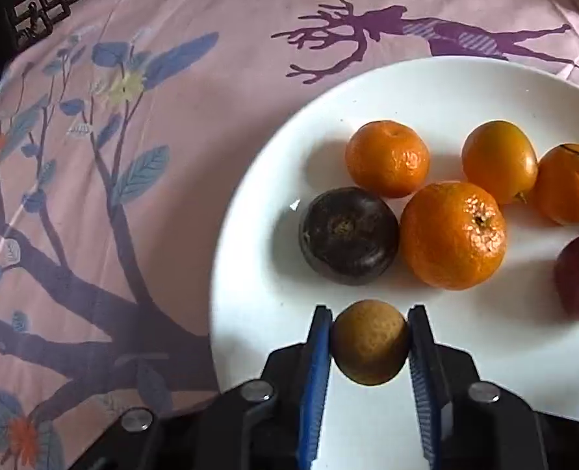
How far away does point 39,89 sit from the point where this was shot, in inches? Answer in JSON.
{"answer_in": 11.0}
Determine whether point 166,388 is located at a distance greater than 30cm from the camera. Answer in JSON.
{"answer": false}
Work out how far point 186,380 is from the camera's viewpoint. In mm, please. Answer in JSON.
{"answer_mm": 165}
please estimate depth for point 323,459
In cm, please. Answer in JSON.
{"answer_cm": 12.7}
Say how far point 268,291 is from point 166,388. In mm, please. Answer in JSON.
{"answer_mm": 67}
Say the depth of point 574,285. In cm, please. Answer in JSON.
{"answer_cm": 13.4}
